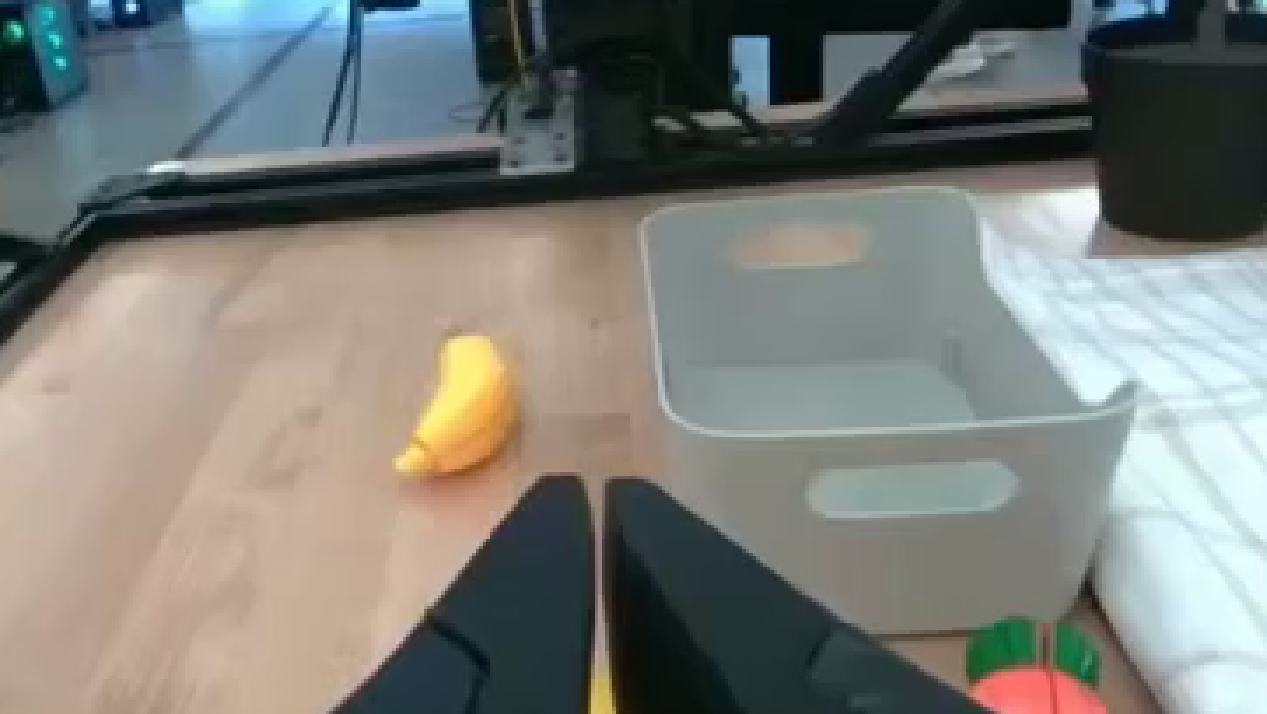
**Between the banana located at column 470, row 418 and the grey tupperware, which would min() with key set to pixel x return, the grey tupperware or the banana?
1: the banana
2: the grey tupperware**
1

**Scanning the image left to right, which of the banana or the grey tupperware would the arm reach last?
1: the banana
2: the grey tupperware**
2

